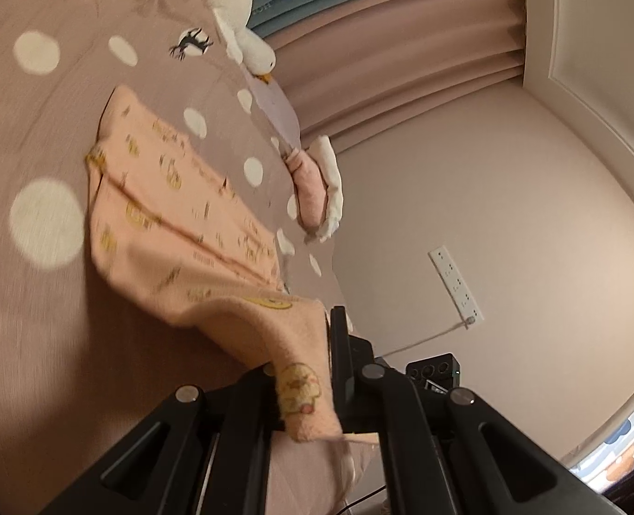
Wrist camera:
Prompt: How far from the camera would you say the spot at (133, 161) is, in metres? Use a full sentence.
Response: Relative to the camera, the spot at (133, 161) sits at a depth of 0.238m.

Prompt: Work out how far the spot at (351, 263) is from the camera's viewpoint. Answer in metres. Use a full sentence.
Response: The z-distance from the camera to the spot at (351, 263) is 1.428m.

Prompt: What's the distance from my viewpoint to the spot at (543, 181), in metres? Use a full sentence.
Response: The range from the camera to the spot at (543, 181) is 1.193m.

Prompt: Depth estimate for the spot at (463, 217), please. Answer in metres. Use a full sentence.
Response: From the viewpoint of this photo, the spot at (463, 217) is 1.305m away.

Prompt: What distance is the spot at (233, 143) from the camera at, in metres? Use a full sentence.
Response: The camera is separated from the spot at (233, 143) by 0.551m.

